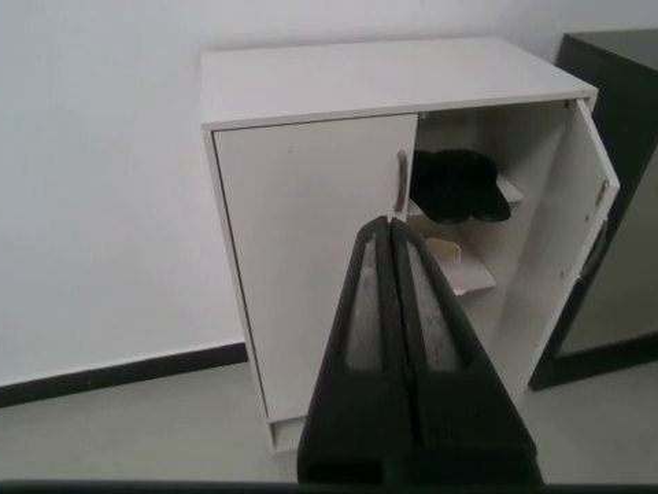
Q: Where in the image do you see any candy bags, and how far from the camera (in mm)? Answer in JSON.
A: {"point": null, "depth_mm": null}
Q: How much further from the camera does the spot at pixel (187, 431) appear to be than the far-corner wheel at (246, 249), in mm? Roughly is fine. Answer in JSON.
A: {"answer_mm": null}
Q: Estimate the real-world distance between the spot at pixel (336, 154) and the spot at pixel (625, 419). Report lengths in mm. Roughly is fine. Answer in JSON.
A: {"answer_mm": 1129}
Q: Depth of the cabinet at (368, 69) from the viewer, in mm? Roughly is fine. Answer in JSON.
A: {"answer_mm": 667}
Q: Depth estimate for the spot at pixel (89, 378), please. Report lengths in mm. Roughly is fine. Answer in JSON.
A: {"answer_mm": 1160}
